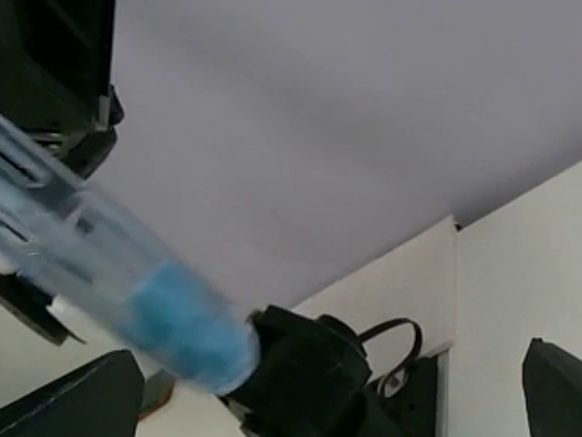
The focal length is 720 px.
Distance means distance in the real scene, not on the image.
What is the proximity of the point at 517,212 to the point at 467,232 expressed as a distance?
5.8cm

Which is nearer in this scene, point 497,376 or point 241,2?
point 497,376

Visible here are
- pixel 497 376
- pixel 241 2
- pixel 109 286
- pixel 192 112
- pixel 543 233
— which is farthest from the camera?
pixel 192 112

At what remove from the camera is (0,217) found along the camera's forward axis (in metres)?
0.122

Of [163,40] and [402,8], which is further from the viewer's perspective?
[163,40]

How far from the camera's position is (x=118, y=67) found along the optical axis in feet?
2.234

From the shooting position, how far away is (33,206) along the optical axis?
12.2 cm

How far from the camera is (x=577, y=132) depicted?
62.6 centimetres

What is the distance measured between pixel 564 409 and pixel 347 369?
1.029 ft

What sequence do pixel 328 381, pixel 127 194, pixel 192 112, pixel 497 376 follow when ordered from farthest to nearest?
pixel 127 194
pixel 192 112
pixel 497 376
pixel 328 381

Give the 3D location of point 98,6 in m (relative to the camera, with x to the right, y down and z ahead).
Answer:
(-0.053, -0.059, 0.208)

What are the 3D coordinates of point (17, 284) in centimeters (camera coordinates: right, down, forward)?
(-20.4, 5.0, 55.3)

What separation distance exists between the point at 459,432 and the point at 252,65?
368mm

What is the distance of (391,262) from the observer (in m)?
0.719

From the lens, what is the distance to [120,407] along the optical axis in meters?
0.137

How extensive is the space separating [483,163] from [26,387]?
72.7cm

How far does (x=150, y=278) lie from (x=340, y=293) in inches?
25.03

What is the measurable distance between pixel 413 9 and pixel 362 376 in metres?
0.322

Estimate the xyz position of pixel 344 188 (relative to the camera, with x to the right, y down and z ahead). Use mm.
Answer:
(54, -29, 708)

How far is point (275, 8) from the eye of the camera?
62.1 centimetres

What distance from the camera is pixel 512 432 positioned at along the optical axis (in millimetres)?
433

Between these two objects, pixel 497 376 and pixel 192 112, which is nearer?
pixel 497 376

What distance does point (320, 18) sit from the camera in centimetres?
61.7
